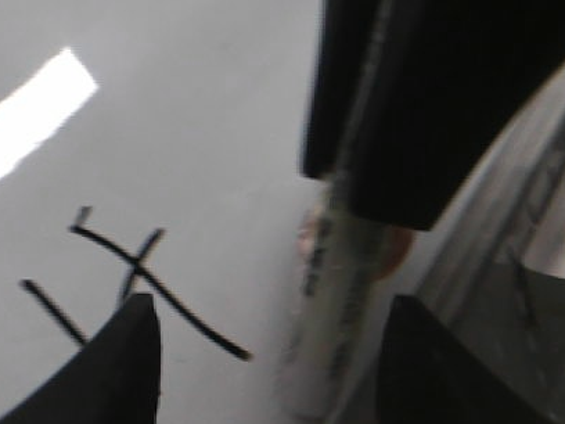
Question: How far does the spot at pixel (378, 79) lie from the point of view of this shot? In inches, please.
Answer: Estimated at 5.1 inches.

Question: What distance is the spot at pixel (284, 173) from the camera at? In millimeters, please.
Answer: Roughly 281 millimeters.

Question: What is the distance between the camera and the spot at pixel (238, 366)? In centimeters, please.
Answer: About 24.3 centimeters.

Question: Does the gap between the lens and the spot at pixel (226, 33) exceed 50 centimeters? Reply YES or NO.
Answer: NO

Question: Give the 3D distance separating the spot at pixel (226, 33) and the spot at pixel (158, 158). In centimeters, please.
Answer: Roughly 7.4 centimeters.

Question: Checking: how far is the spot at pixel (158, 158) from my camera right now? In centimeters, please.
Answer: About 26.8 centimeters from the camera.

